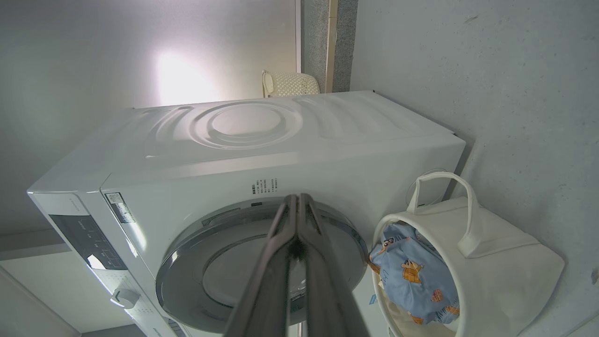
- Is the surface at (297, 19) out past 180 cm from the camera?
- nope
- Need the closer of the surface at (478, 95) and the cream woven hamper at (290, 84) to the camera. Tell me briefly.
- The surface at (478, 95), by the look of it.
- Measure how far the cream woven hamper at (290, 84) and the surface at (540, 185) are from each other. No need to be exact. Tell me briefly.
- It comes to 90 cm.
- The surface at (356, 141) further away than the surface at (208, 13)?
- nope
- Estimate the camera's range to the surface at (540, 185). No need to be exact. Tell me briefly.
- 38 cm from the camera.
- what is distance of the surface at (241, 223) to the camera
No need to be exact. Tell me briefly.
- I'd estimate 44 cm.
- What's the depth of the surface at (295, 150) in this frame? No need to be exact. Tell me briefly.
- Maybe 46 cm.
